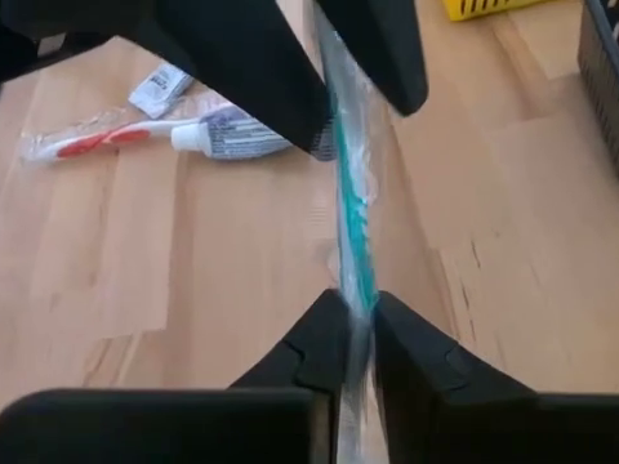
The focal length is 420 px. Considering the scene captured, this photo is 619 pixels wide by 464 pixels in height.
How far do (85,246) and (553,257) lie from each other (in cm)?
25.9

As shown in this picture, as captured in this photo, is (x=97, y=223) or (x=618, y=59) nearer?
(x=618, y=59)

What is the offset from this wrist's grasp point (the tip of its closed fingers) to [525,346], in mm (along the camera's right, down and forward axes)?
(77, 29, 65)

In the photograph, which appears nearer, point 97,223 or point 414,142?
point 414,142

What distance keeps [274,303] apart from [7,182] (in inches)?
9.22

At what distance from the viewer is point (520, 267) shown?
190 mm

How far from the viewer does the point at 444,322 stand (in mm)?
186

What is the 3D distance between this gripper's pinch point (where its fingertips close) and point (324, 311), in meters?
0.02

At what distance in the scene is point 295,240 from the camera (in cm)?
22.6

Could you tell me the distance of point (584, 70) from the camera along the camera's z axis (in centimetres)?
21.9

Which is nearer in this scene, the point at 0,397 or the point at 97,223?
the point at 0,397

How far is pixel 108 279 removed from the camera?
0.796 ft

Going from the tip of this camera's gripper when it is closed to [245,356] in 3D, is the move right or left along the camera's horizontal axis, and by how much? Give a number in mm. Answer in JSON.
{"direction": "left", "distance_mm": 44}

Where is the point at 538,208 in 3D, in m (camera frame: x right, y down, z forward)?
(0.112, -0.012, 0.201)

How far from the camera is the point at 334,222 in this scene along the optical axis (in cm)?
22.5

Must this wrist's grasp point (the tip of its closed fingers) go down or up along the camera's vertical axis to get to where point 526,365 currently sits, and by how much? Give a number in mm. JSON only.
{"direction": "down", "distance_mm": 36}

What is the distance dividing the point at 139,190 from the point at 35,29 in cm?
18.6

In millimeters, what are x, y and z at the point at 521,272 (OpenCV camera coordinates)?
(97, 19, 188)

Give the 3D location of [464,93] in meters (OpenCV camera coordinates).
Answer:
(0.093, -0.083, 0.247)

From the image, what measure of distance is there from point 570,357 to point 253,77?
16.4 cm

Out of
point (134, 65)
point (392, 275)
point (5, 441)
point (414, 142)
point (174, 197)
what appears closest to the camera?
point (5, 441)

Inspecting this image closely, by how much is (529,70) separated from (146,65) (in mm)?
281

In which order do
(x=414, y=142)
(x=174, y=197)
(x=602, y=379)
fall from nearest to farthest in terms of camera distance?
1. (x=602, y=379)
2. (x=414, y=142)
3. (x=174, y=197)

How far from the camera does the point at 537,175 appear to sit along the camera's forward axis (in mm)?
210

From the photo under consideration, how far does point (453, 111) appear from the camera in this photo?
0.797 ft

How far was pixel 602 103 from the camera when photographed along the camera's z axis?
7.76 inches

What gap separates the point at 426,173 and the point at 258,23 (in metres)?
0.15
